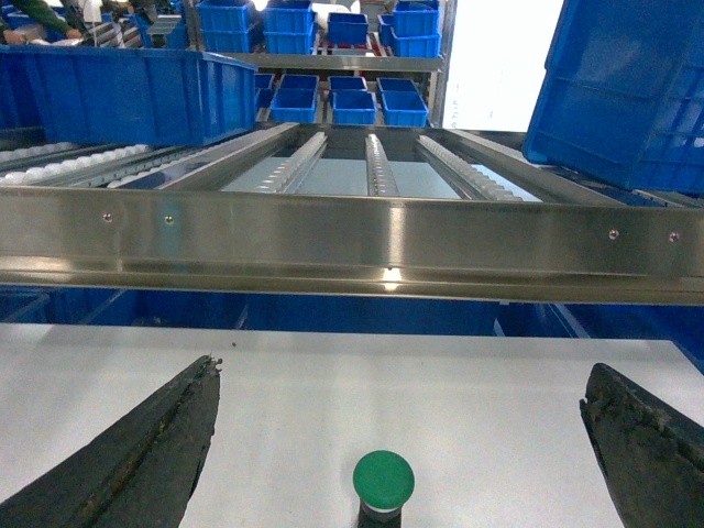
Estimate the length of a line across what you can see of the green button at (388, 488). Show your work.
Real size ≈ 3.6 cm
Edges: (353, 481), (413, 493)
Size in the image = √((413 − 353)² + (493 − 481)²) = 61 px
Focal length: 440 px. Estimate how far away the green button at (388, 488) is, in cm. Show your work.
Distance from the camera = focal length × real size / size in the image = 440 × 3.6 / 61 = 26.0 cm
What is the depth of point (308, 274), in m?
0.41
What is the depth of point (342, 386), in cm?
43.4
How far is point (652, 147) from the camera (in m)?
0.46
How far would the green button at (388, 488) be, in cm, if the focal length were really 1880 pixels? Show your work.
Distance from the camera = focal length × real size / size in the image = 1880 × 3.6 / 61 = 111.0 cm
